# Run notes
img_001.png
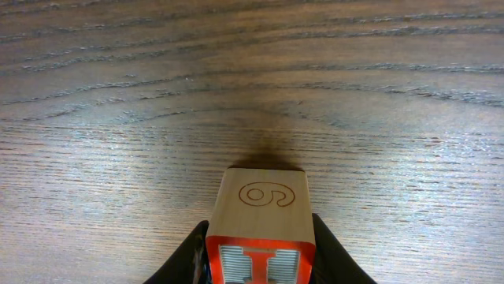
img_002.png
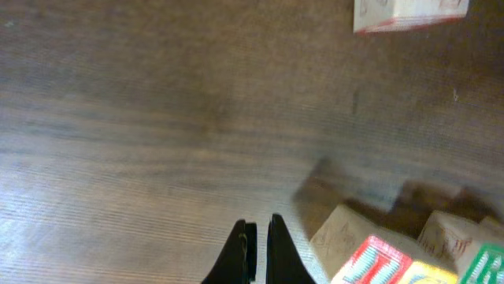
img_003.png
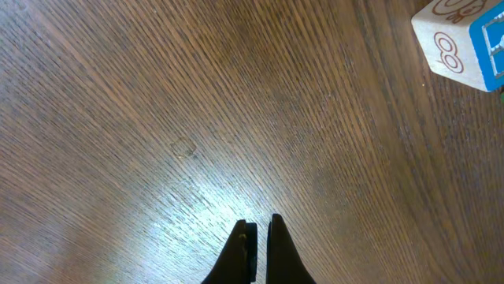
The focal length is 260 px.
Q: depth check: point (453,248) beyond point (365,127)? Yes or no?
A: yes
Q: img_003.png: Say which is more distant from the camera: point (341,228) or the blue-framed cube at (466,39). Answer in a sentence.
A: The more distant is point (341,228).
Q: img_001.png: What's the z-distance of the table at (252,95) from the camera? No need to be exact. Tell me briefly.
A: Maybe 8 centimetres.
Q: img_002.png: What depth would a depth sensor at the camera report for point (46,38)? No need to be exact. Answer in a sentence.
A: The depth is 11 centimetres.
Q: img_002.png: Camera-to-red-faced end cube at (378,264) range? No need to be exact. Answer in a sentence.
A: It's about 12 centimetres away.
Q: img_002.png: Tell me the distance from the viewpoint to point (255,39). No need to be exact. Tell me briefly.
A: 12 centimetres, roughly.
